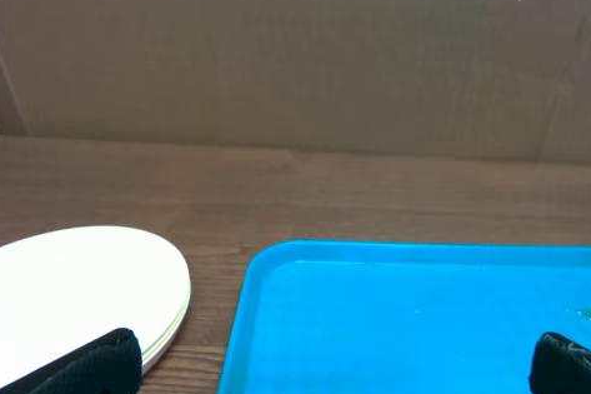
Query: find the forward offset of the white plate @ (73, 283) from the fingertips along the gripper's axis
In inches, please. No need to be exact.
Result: 8 inches
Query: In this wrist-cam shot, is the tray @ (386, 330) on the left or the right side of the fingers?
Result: right
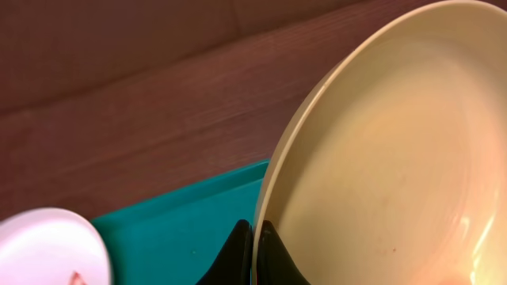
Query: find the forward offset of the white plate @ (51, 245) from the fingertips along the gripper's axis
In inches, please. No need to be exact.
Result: 5 inches
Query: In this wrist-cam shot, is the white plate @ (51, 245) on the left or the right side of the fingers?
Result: left
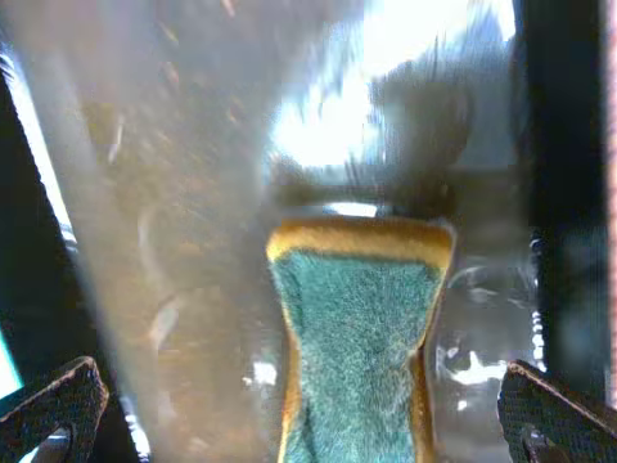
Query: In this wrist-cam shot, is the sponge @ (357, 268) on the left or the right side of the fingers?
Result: right
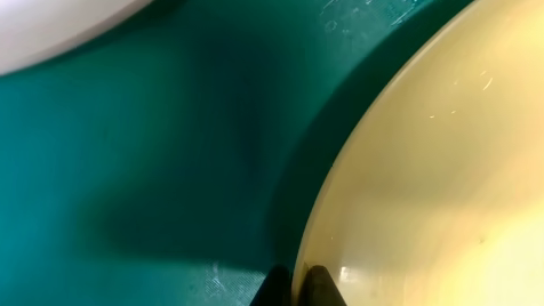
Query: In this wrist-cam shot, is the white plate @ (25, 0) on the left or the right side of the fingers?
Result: left
